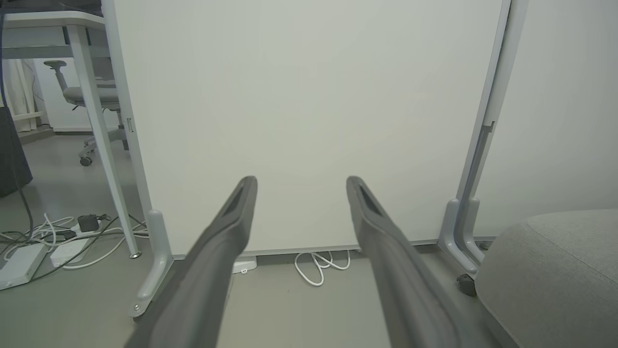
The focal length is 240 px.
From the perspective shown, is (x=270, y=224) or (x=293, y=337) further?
(x=270, y=224)

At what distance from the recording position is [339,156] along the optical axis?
68.5 cm

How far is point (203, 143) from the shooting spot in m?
0.63

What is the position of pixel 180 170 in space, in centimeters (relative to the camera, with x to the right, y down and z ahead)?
(-36.0, 1.2, 64.9)

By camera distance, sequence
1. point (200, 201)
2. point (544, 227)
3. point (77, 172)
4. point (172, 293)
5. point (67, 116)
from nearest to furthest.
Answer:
point (172, 293) → point (544, 227) → point (200, 201) → point (77, 172) → point (67, 116)

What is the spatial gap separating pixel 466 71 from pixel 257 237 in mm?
780

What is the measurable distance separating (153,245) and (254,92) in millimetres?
555

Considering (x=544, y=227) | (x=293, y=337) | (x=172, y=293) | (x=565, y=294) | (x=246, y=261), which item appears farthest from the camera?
(x=246, y=261)

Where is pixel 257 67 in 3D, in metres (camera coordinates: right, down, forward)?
(-0.130, -0.244, 0.582)

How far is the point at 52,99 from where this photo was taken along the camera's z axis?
2.59m

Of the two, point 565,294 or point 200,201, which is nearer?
point 565,294

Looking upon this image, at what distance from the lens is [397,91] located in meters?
0.64

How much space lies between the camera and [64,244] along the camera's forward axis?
843mm

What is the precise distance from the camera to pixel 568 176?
79.2 cm

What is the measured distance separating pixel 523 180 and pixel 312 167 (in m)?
0.73

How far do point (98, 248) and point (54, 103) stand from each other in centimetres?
300.5

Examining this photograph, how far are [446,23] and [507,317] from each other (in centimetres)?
70.1

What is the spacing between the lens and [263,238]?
75.4 cm

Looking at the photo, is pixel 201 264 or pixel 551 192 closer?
pixel 201 264

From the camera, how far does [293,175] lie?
690 mm

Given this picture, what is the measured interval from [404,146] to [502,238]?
0.33 m

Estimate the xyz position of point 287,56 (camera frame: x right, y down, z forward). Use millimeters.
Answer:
(-56, -271, 580)

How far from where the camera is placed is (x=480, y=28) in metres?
0.60
